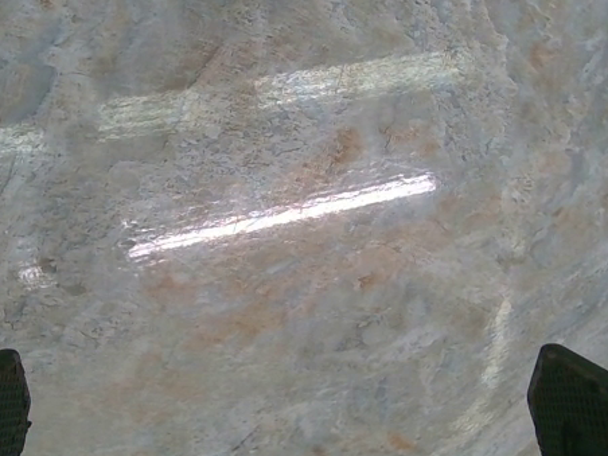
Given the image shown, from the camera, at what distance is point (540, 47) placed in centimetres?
18.7

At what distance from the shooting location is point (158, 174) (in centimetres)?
15.9

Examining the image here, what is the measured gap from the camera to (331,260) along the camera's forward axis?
0.672 ft

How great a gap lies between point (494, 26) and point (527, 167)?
0.065m

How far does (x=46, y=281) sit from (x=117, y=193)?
0.126 feet

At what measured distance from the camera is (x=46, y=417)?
19.5 centimetres

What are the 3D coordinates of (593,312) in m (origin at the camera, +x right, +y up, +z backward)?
(0.154, -0.045, -0.293)

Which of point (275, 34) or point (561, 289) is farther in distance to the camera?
point (561, 289)

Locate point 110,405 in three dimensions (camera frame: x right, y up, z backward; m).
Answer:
(-0.075, -0.069, -0.203)

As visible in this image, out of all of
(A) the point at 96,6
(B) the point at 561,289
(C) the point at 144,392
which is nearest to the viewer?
(A) the point at 96,6

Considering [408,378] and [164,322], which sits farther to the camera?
[408,378]

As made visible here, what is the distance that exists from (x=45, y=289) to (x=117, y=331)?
0.102 feet

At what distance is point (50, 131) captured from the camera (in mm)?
141

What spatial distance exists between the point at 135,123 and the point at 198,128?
0.019m

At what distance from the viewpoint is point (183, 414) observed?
221mm

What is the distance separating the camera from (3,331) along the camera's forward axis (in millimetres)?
169

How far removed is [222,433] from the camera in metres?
0.236

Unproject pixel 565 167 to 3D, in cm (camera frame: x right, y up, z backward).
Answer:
(10.9, 2.6, -22.5)

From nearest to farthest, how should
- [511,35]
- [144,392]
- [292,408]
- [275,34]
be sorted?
1. [275,34]
2. [511,35]
3. [144,392]
4. [292,408]

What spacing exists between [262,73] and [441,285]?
130 millimetres

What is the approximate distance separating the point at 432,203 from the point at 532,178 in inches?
1.84

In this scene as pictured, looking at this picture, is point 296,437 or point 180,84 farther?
point 296,437

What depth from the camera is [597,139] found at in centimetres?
22.3
